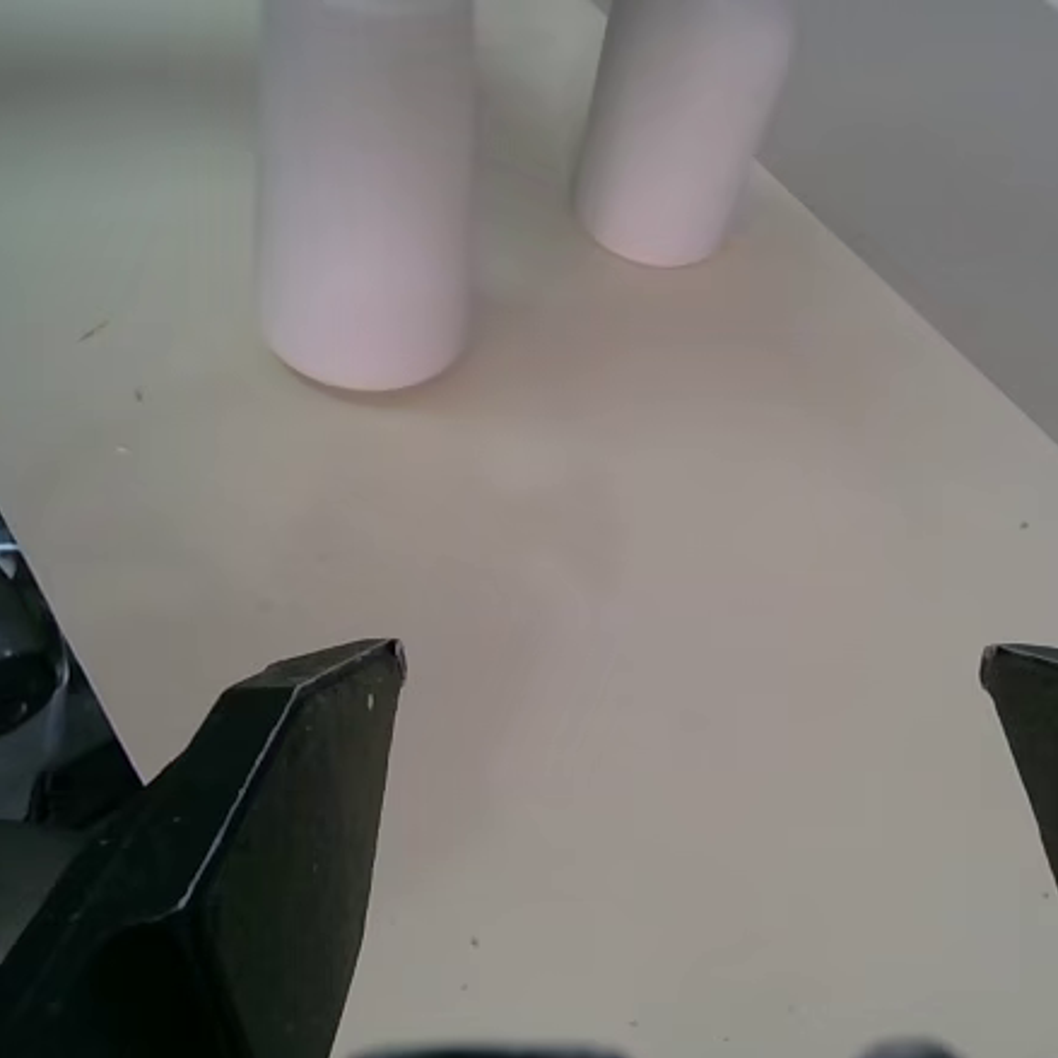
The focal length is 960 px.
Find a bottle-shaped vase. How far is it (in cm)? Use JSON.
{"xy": [680, 121], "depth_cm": 39.6}
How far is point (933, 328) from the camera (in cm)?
50.4
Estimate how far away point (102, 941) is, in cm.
5.5
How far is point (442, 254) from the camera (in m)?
0.336
